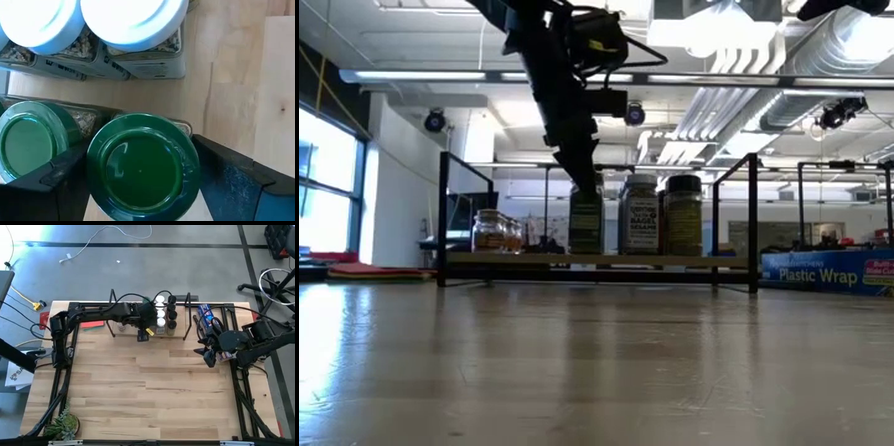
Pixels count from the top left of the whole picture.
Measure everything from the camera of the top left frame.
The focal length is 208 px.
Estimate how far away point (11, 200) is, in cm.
3.9
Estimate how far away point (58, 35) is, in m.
0.093
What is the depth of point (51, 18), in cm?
9.1
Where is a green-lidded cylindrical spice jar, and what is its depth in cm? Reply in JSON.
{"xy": [141, 168], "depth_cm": 7.7}
